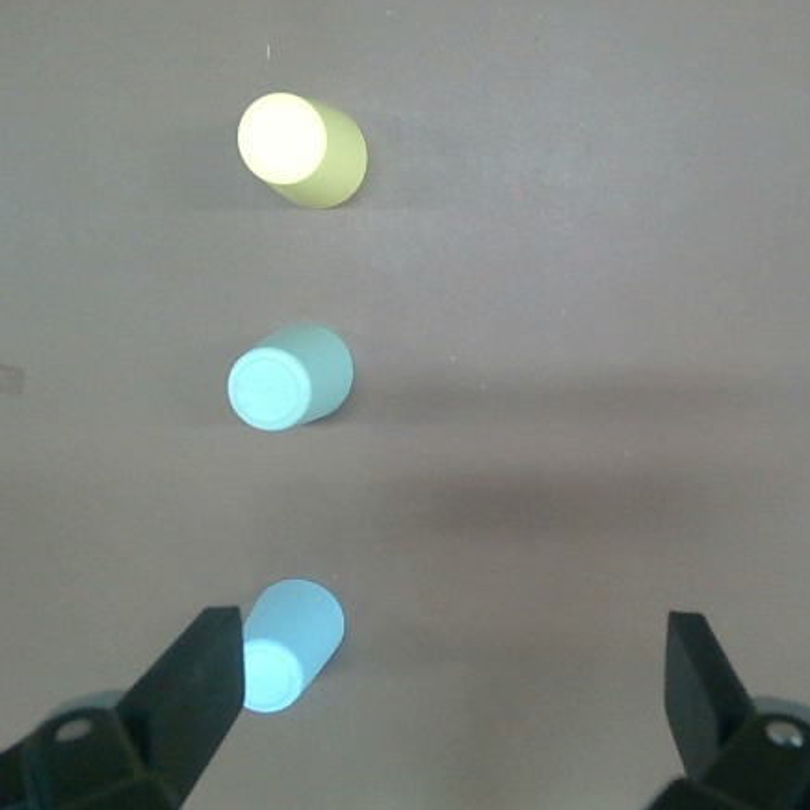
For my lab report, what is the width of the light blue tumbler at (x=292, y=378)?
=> 6.3 centimeters
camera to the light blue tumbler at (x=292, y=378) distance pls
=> That's 47.5 centimeters.
